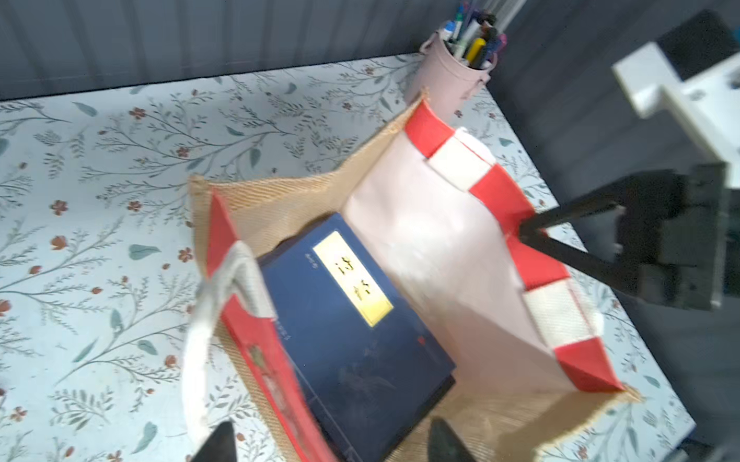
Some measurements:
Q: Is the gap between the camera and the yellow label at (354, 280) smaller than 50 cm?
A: yes
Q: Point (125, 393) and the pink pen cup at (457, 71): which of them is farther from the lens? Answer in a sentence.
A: The pink pen cup at (457, 71) is farther.
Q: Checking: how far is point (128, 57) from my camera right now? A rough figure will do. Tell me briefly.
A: Around 42 cm.
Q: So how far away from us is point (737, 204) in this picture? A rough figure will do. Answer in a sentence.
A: Its depth is about 18 cm.
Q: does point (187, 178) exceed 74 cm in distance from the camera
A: no
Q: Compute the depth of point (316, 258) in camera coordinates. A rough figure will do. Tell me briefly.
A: Depth: 33 cm.
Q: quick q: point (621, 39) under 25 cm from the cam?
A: no
